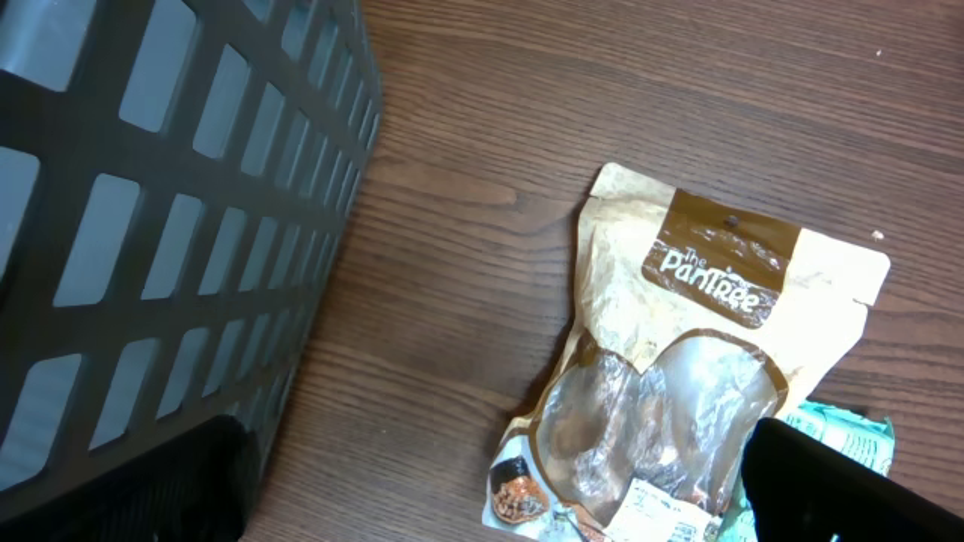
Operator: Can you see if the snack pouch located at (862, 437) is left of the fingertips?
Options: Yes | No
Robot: No
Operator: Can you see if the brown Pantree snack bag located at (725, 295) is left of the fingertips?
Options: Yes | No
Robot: No
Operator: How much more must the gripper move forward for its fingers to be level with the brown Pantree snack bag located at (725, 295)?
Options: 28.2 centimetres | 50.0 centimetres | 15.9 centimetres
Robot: 15.9 centimetres
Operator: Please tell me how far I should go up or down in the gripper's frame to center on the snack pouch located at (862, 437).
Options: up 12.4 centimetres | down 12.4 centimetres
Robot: down 12.4 centimetres
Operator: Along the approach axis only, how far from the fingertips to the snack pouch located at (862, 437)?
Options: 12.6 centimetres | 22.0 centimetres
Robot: 12.6 centimetres
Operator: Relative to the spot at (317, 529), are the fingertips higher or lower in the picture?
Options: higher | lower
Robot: higher
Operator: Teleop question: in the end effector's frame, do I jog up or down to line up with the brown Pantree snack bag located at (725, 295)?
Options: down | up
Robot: down
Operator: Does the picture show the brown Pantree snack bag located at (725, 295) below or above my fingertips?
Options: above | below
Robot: above
